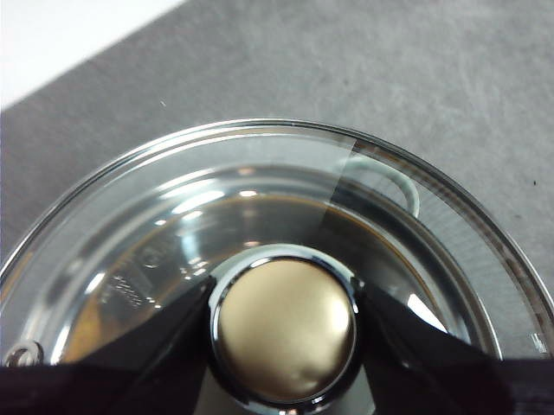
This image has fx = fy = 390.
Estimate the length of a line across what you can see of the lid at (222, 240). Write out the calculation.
Real span ≈ 20.9 cm
Edge pixels: (21, 243), (508, 237)
Span in pixels = √((508 − 21)² + (243 − 237)²) = 487 px
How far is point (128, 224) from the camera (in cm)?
18.5
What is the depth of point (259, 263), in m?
0.112
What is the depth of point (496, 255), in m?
0.182
